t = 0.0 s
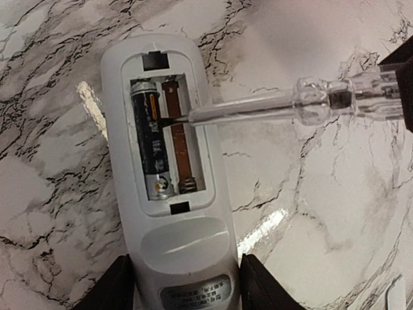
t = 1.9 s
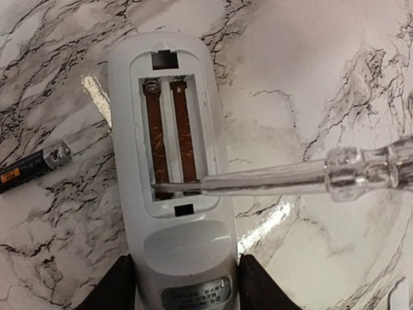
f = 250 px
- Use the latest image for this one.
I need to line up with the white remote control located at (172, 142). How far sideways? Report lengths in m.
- 0.005 m left
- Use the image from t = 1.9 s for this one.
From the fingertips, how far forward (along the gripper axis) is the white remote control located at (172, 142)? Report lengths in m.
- 0.020 m
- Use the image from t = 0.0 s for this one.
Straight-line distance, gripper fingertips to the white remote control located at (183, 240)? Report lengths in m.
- 0.021 m
